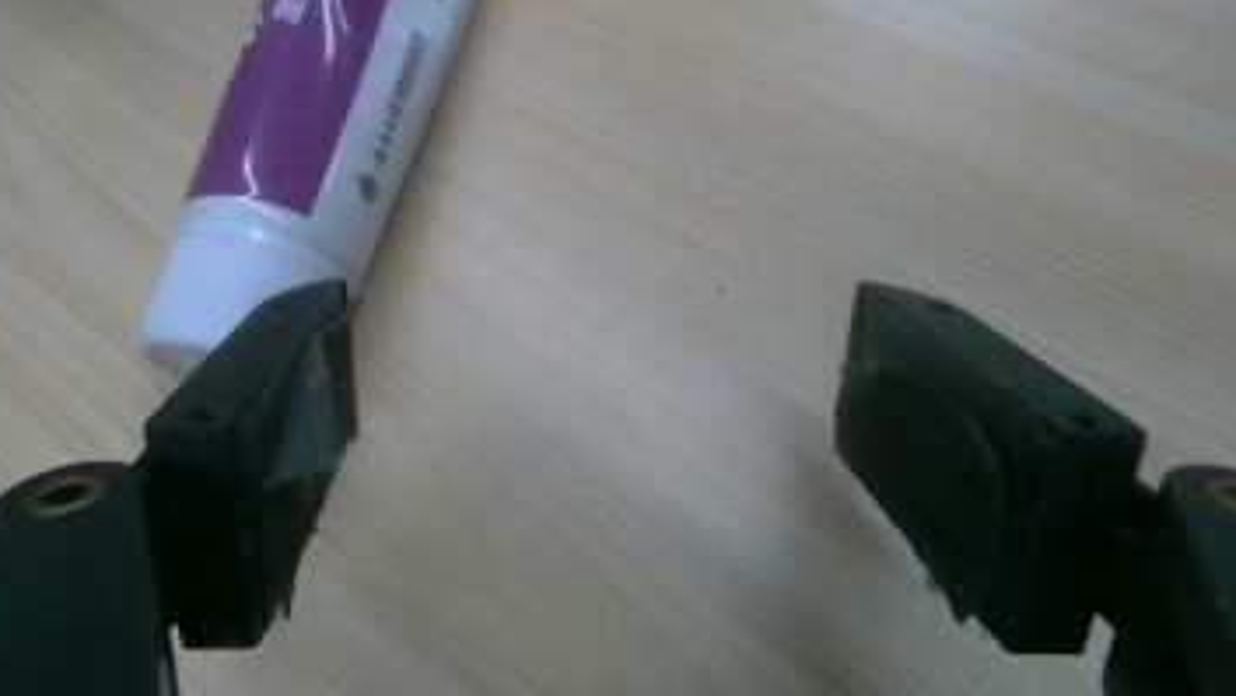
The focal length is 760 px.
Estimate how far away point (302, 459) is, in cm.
7.6
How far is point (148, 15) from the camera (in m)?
0.181
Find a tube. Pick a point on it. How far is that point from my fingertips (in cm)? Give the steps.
Where the fingertips would meet: at (587, 320), depth ~ 11.2 cm
Tube: at (344, 57), depth ~ 12.9 cm
Ahead = object depth - fingertip depth = 12.9 - 11.2 = 1.7 cm
Right of the fingertips ~ -4.0 cm
Down from the fingertips ~ -4.4 cm
Distance = sqrt(ahead**2 + right**2 + down**2) = sqrt(1.7**2 + (-4.0)**2 + (-4.4)**2) = 6.2 cm
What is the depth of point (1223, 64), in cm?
13.8
